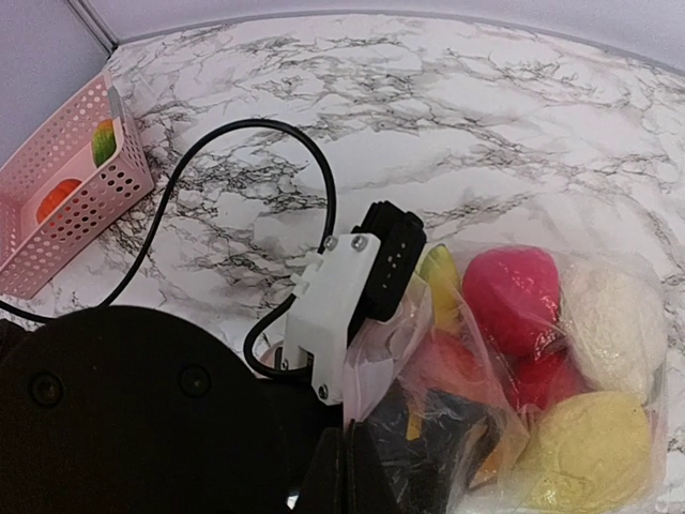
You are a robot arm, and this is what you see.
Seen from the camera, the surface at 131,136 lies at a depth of 15.8 inches.
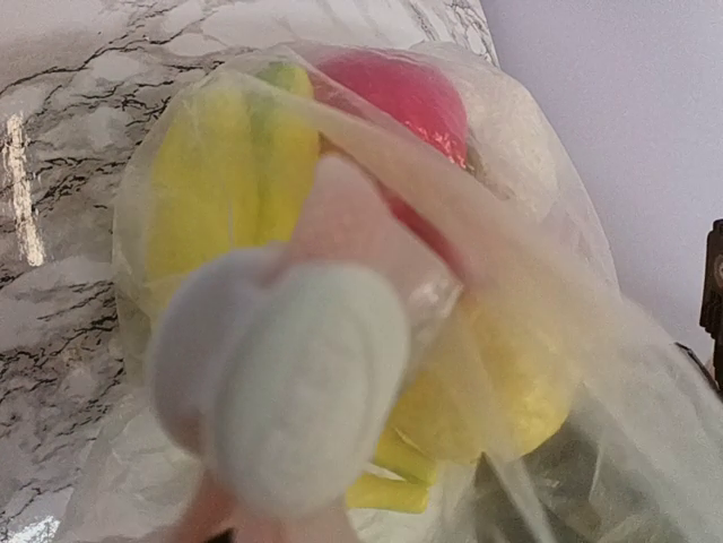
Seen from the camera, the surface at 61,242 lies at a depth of 3.9 inches.
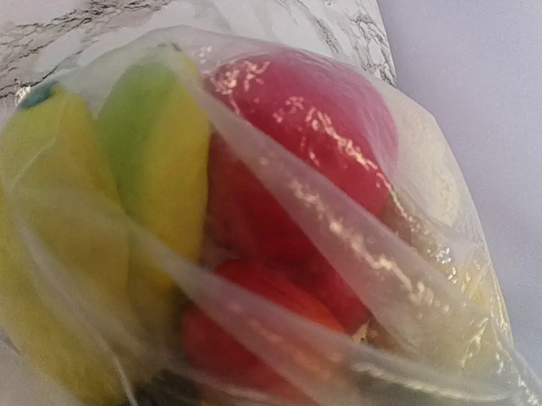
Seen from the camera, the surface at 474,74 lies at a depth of 13.5 inches.
